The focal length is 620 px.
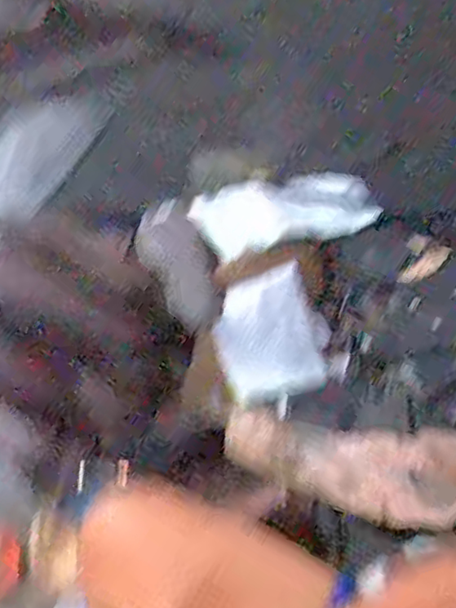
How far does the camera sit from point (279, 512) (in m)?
0.66

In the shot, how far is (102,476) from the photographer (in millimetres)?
680

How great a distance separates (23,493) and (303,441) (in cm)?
30.9

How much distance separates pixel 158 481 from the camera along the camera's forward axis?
67.0cm

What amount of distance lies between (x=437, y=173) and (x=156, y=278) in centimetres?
41.1

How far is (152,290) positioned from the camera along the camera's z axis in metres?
0.83

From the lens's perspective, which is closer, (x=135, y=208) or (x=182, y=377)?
(x=182, y=377)

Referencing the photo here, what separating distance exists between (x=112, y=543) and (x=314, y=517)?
203 mm

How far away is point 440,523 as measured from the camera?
0.63 m

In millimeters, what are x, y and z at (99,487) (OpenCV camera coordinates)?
(-136, 194, 676)

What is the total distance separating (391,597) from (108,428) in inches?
13.22

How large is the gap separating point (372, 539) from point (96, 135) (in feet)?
2.23

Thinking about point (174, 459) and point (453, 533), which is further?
point (174, 459)

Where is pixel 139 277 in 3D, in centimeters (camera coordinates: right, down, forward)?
(-11.9, -3.6, 84.2)

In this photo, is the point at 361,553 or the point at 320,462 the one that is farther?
the point at 320,462

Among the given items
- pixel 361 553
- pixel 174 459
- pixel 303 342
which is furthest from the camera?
pixel 303 342

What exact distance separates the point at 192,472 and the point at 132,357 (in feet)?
0.51

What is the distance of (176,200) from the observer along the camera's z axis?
0.96 metres

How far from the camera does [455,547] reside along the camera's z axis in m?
0.62

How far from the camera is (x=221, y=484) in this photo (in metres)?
0.67

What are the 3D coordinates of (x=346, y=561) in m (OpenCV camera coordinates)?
(0.116, 0.251, 0.617)

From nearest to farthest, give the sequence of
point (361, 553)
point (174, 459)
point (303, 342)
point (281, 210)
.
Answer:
point (361, 553)
point (174, 459)
point (303, 342)
point (281, 210)

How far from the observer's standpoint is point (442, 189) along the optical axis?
852 millimetres
